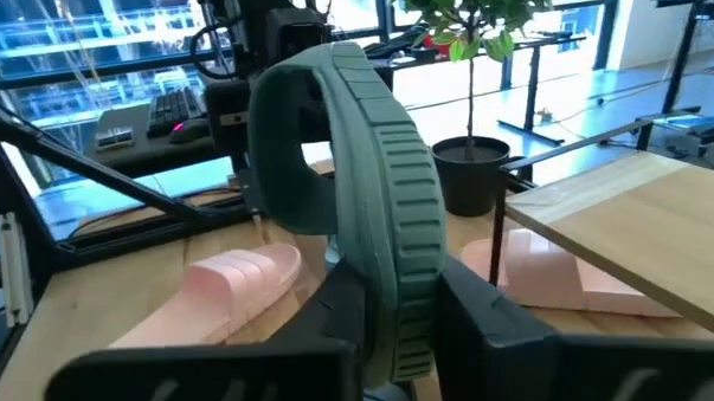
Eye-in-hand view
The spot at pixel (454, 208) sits 61.6 centimeters from the camera.
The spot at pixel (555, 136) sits 309.0 centimeters from the camera.
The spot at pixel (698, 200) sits 31.8 centimeters from the camera.
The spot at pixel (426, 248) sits 8.6 centimeters from the camera.
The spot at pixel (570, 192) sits 34.9 centimeters from the camera.
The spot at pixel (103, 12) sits 269.0 centimeters from the camera.
